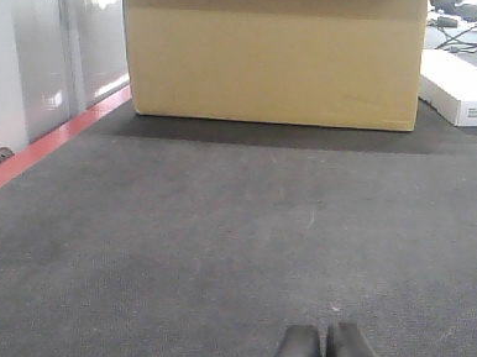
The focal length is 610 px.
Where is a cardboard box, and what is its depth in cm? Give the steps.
Position in the image: (256, 38)
Edges: (127, 31), (420, 48)
Apparent size = sqrt((420 - 127)^2 + (48 - 31)^2) = 293 px
Real size: about 44.6 cm
Distance from the camera = focal length * real size / apparent size = 610 * 44.6 / 293 = 92.9 cm
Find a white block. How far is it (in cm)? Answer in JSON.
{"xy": [462, 92], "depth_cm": 105.7}
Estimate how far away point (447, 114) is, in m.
1.06
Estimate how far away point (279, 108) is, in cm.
97.0
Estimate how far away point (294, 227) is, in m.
0.61
